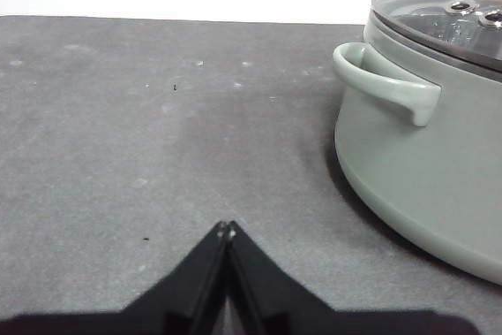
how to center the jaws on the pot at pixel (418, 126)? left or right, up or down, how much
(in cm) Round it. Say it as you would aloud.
Right: eleven centimetres, up: one centimetre
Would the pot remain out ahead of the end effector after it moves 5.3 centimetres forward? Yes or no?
Yes
